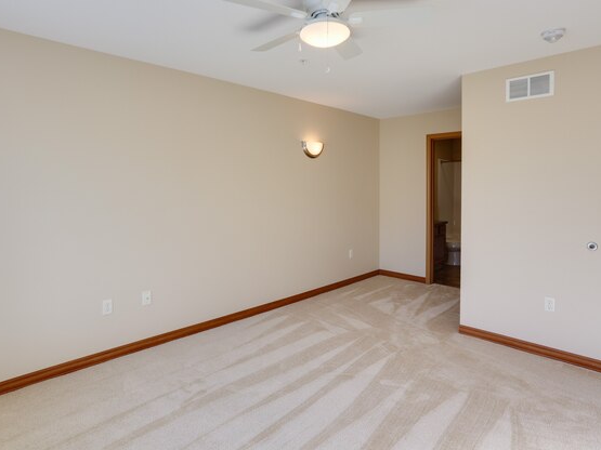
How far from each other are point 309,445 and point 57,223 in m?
2.31

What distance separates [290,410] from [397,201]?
3.82m

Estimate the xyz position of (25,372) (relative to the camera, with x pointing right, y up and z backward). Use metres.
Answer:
(-1.93, -1.04, -2.65)

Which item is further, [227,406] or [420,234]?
[420,234]

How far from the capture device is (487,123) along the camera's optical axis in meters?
3.27

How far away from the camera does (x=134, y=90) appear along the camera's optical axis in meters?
3.08

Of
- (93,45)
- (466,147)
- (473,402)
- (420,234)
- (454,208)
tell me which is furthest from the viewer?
(454,208)

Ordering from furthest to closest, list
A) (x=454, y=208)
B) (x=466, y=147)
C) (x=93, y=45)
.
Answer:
(x=454, y=208), (x=466, y=147), (x=93, y=45)

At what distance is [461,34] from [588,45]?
1070 mm

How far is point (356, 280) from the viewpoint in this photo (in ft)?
17.6

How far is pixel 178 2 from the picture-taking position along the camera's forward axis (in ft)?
6.95

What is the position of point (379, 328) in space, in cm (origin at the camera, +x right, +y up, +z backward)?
(78, -101, -361)

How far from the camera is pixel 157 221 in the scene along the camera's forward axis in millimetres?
3277

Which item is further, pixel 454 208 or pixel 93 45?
pixel 454 208

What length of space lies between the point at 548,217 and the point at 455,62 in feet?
4.91

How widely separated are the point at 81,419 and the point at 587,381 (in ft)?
11.1

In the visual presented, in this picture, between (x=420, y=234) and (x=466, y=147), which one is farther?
(x=420, y=234)

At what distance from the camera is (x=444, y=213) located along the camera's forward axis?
6.86 meters

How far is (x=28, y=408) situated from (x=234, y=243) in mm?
2041

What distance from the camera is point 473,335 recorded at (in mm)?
3408

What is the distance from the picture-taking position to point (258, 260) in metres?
4.08

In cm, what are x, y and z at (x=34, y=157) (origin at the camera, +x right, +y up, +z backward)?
(-186, 47, -263)

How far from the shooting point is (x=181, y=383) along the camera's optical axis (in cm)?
264
